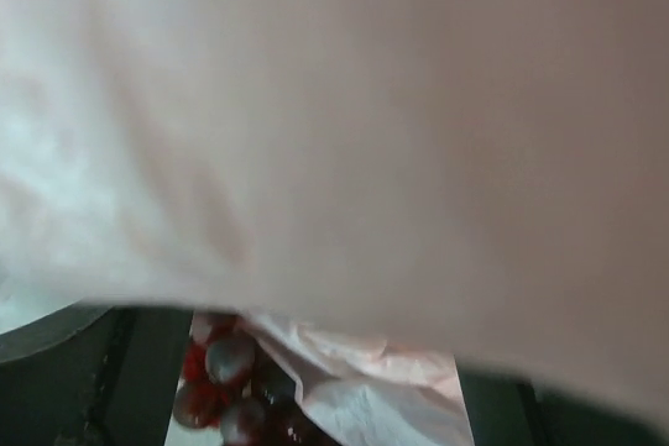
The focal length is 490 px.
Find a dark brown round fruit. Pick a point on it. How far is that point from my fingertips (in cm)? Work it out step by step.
Where the fingertips would meet: at (317, 255), depth ≈ 14.9 cm
Dark brown round fruit: at (231, 353), depth ≈ 20.7 cm
Ahead = object depth - fingertip depth = 20.7 - 14.9 = 5.8 cm
Right of the fingertips ≈ -3.8 cm
Down from the fingertips ≈ 5.1 cm
Straight-line distance = √(ahead² + right² + down²) = √(5.8² + (-3.8)² + 5.1²) = 8.6 cm
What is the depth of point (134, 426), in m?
0.10
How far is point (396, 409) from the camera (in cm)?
18.8
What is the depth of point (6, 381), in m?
0.06
